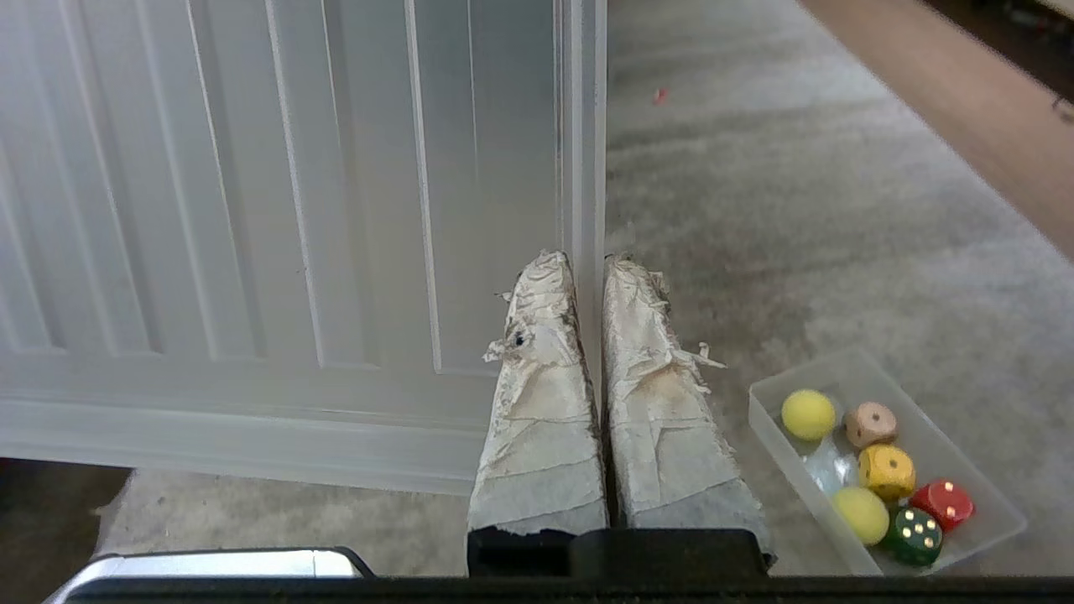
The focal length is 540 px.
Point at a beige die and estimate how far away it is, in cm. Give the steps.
Location: (869, 424)
Endpoints: (864, 403), (876, 443)
Apparent span = sqrt((876 - 864)^2 + (443 - 403)^2) = 42 px
Real span ≈ 5.1 cm
Distance = focal length * real span / apparent span = 540 * 5.1 / 42 = 65.6 cm
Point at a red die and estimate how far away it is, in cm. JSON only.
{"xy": [944, 503], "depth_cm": 61.5}
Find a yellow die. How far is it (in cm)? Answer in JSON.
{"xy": [886, 472], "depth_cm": 64.6}
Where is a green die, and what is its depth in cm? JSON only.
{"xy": [914, 534], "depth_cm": 59.9}
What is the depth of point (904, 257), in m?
0.921
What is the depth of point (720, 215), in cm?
103.6
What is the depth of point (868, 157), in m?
1.103
